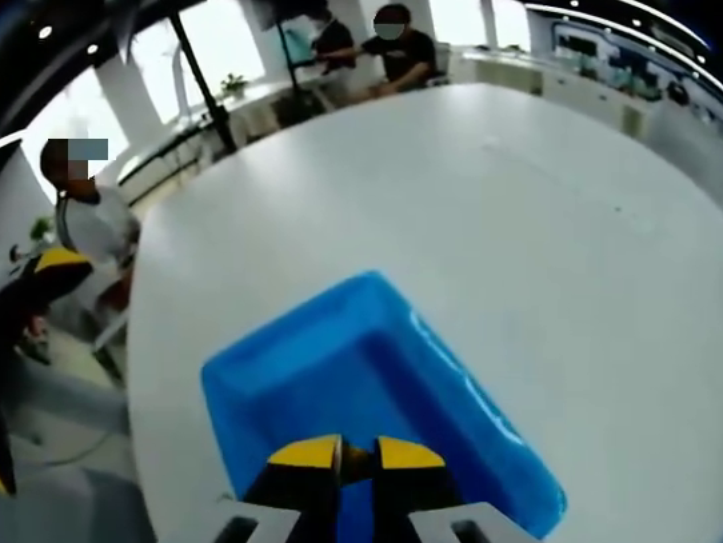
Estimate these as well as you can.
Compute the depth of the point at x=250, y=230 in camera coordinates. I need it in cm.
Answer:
Depth: 32.7cm.
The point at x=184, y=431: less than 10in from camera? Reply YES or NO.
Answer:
YES
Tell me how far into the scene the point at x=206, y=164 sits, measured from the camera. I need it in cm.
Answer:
That's 172.1cm.
